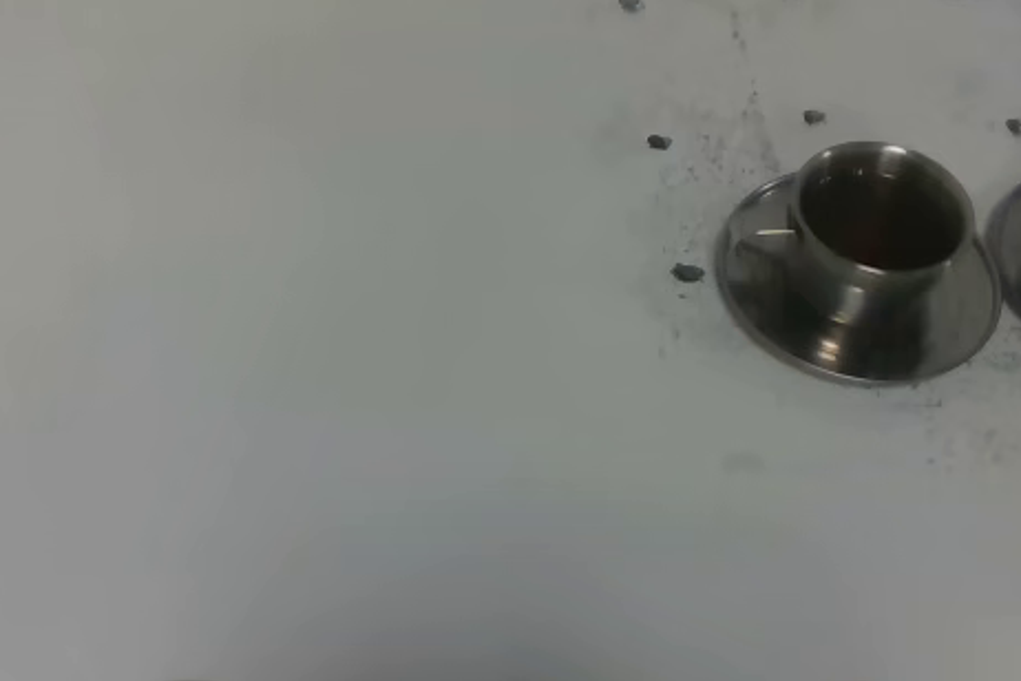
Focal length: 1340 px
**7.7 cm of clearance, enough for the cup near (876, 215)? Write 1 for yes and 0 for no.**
1

